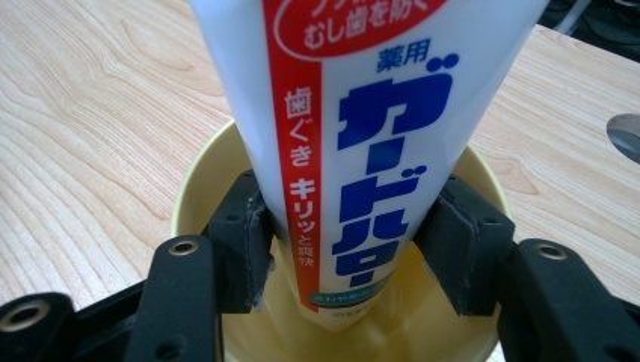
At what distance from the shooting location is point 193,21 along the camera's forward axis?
0.294 meters

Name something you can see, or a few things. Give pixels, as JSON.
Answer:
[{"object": "yellow cup", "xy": [196, 177]}, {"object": "toothpaste tube", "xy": [355, 113]}]

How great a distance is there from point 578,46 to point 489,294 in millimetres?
311

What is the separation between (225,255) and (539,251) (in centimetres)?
6.4

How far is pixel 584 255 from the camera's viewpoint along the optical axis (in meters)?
0.182

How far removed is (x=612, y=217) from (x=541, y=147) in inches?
2.28

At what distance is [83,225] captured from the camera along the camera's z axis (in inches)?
7.53

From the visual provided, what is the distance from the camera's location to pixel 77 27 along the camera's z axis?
0.944ft

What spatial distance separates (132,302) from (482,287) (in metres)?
0.074

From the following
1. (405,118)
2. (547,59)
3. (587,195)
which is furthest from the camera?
(547,59)

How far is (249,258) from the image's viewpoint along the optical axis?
0.072 meters

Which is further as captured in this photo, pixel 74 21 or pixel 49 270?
pixel 74 21

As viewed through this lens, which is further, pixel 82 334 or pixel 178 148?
pixel 178 148

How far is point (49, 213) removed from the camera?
19.6 centimetres

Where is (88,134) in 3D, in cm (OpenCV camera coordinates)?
(-16.0, -3.2, 22.6)

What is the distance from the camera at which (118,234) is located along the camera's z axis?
0.617ft

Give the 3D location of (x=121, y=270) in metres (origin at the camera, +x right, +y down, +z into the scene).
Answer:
(-0.108, 0.049, 0.177)

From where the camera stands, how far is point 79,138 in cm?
22.4
